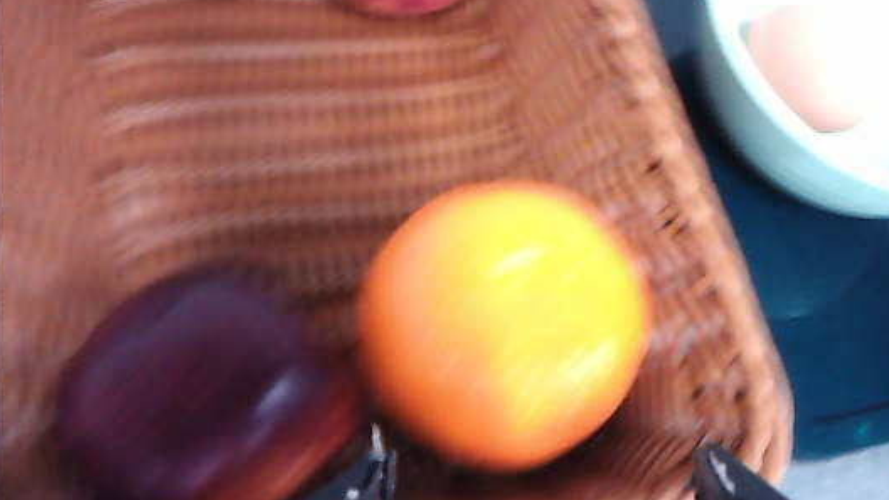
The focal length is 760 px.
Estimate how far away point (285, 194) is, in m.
0.25
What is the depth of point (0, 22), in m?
0.20
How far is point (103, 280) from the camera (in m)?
0.22
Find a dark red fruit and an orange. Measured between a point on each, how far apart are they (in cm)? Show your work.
Dark red fruit: pixel (202, 413), depth ~ 16.2 cm
Orange: pixel (505, 300), depth ~ 18.6 cm
Gap in the image plane ~ 6.6 cm
Depth gap = 18.6 - 16.2 = 2.4 cm
Distance = sqrt(gap in the image plane**2 + depth gap**2) = sqrt(6.6**2 + 2.4**2) = 7.0 cm
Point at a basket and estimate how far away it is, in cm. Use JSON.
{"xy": [263, 127], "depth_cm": 25.4}
